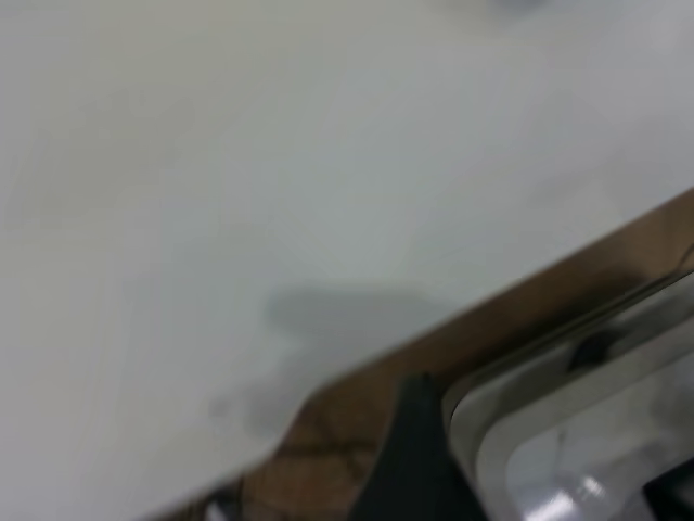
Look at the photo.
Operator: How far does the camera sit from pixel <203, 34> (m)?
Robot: 0.426
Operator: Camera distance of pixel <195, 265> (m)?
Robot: 0.409
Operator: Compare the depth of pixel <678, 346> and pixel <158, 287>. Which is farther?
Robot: pixel <678, 346>
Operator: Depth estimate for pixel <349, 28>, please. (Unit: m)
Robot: 0.433
